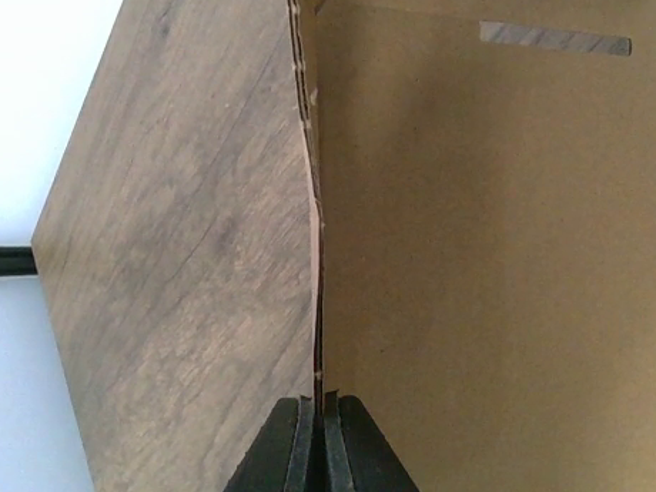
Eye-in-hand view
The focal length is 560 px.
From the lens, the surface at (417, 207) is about 11.5 cm away.
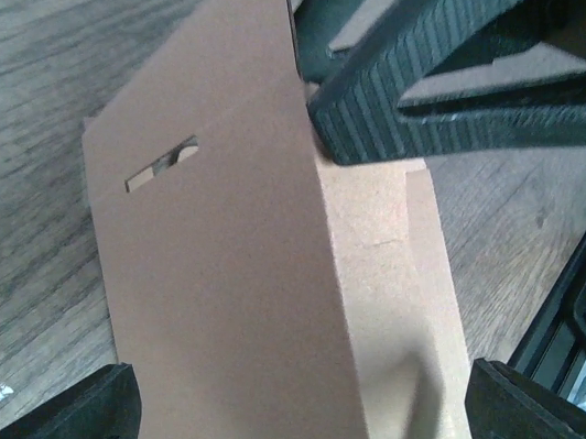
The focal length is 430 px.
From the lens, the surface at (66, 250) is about 18.1 cm away.
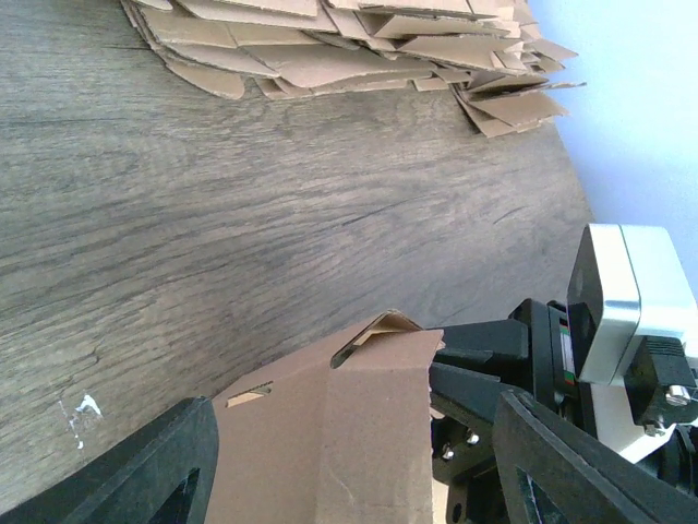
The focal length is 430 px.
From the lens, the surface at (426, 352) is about 13.9 cm away.
